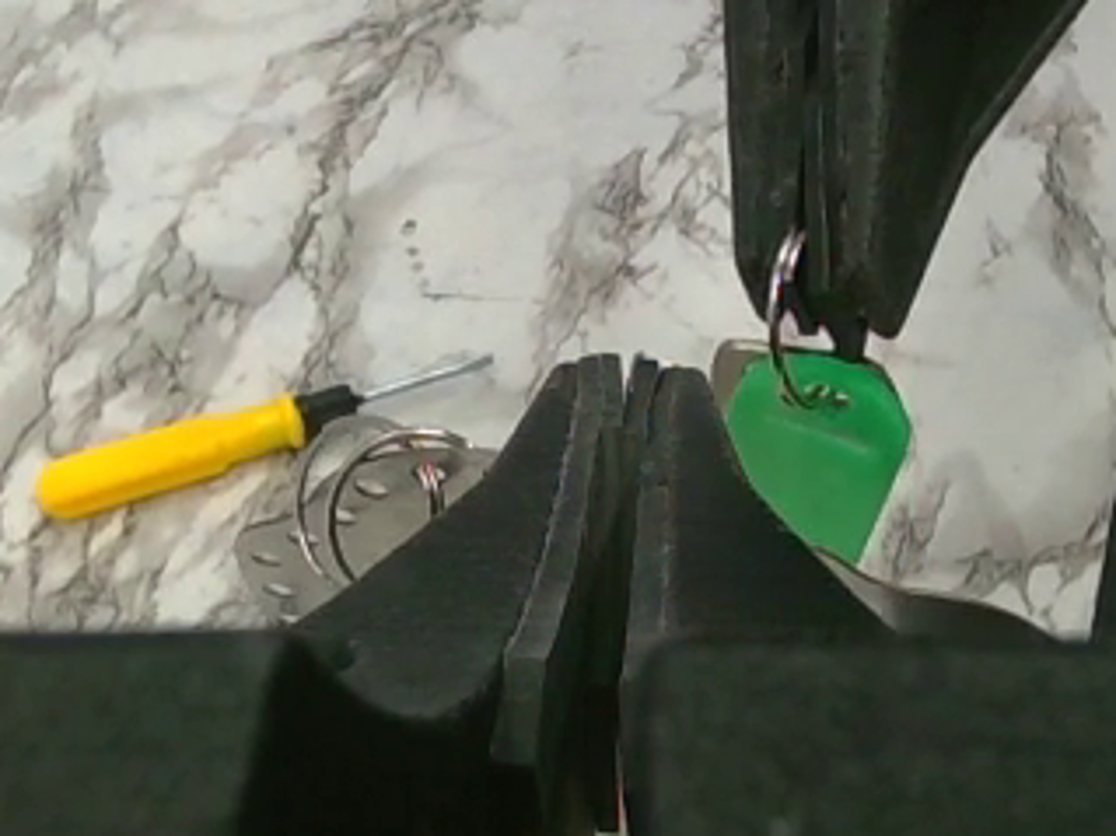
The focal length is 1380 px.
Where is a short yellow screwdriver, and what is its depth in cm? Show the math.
Pixel: (152, 463)
Edges: (36, 497), (492, 361)
Size in pixels = sqrt((492 - 36)^2 + (497 - 361)^2) = 476 px
Actual size: about 14.9 cm
Distance from the camera = focal length * actual size / size in pixels = 1380 * 14.9 / 476 = 43.2 cm
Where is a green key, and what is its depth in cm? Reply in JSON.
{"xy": [820, 463], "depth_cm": 16.4}
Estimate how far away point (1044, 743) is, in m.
0.032
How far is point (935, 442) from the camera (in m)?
0.472
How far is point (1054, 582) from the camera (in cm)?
43.8
